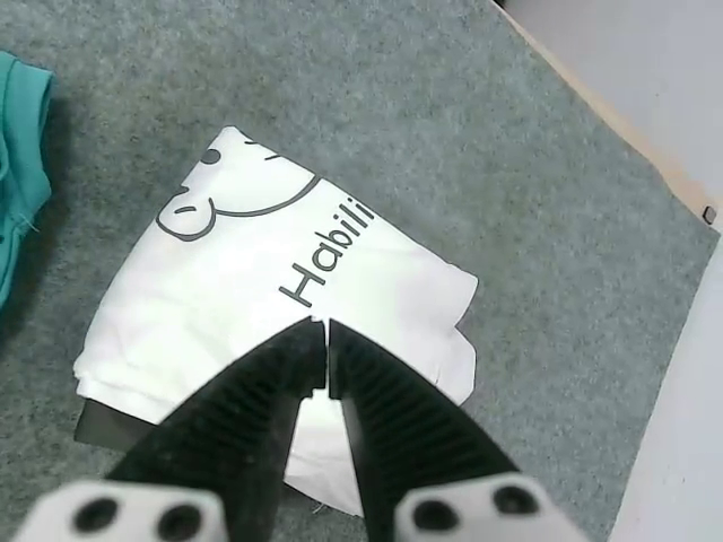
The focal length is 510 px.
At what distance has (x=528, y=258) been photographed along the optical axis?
38.7 centimetres

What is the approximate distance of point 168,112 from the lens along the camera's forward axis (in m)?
0.28

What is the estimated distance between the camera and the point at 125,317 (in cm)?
22.9

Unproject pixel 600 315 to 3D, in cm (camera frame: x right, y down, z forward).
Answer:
(20.1, 4.2, 42.2)

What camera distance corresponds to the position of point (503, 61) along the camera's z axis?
0.37m

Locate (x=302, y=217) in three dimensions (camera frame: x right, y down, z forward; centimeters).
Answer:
(-2.7, -2.4, 26.2)

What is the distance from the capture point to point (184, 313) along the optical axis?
0.24m

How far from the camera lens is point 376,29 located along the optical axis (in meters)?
0.33

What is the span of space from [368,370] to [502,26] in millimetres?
340

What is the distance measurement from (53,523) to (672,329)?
509mm

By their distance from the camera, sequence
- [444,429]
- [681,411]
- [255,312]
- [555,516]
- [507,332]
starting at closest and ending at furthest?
[555,516] → [444,429] → [255,312] → [507,332] → [681,411]

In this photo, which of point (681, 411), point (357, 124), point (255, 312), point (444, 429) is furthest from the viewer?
point (681, 411)

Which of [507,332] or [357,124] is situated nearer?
[357,124]

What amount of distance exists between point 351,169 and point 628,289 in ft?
0.89

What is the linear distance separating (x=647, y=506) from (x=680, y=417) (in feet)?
0.26

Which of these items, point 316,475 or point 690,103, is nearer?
point 316,475

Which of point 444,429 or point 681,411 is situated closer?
point 444,429

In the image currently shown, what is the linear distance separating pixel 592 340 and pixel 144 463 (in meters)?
0.41

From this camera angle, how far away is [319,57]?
0.31 metres

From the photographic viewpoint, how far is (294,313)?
25.3 cm

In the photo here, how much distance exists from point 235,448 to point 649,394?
46.3 centimetres

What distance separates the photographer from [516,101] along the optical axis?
0.38m

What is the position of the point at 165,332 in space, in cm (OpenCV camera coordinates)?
(-8.6, 3.1, 23.3)
